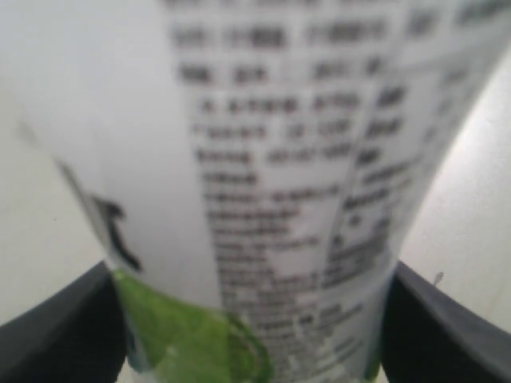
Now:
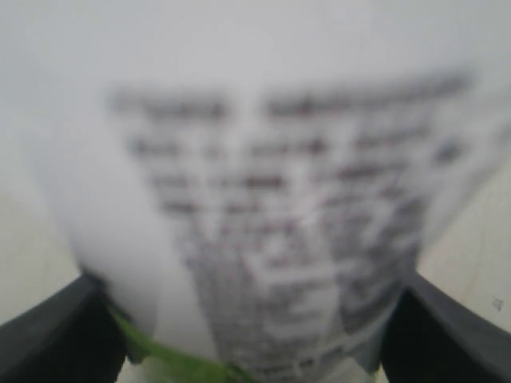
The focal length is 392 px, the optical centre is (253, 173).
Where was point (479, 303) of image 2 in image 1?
[502, 320]
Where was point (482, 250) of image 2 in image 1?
[506, 275]
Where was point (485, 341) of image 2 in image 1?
on the gripper
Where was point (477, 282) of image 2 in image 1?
[501, 302]
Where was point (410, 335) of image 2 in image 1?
on the gripper
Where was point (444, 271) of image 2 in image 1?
[471, 291]
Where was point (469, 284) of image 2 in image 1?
[494, 303]
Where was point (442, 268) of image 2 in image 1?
[470, 288]
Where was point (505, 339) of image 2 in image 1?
on the gripper
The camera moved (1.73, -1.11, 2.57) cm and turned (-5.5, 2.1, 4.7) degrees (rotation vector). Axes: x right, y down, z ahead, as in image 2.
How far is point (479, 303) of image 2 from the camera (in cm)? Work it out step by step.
Match in image 1: (502, 320)
Lens distortion: small
Without the rotation = (502, 320) rotated by (5.5, -2.1, -4.7) degrees = (485, 257)
Parallax in y = 257 - 303 = -46 px
Pixels from centre = 257 - 173 = 84 px
Depth = (focal length * move down - pixels from centre * move ahead) / parallax = (392 * (-1.11) - 84 * 2.57) / (-46) = (-435.12 - 215.88) / (-46) = -651 / (-46) = 14.2 cm
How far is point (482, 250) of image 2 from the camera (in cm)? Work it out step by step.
Match in image 1: (506, 275)
Lens distortion: small
Without the rotation = (506, 275) rotated by (5.5, -2.1, -4.7) degrees = (488, 214)
Parallax in y = 214 - 250 = -36 px
Pixels from centre = 214 - 173 = 41 px
Depth = (focal length * move down - pixels from centre * move ahead) / parallax = (392 * (-1.11) - 41 * 2.57) / (-36) = (-435.12 - 105.37) / (-36) = -540.49 / (-36) = 15.0 cm
